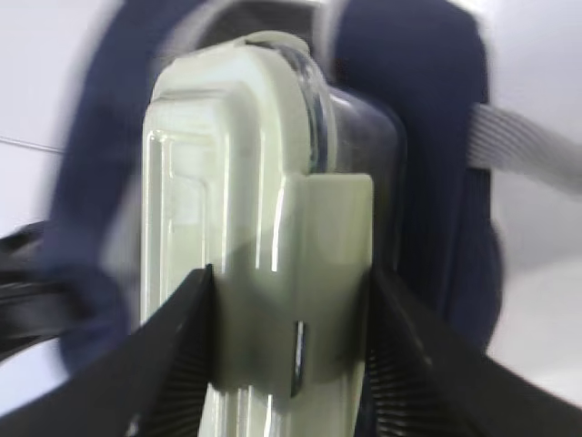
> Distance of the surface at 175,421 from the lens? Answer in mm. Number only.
77
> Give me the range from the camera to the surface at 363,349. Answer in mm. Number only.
110
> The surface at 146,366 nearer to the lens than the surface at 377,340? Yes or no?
yes
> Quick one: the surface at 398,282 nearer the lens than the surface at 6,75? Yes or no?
yes
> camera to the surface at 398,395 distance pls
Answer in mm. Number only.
86
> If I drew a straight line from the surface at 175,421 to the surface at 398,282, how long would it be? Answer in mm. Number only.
56
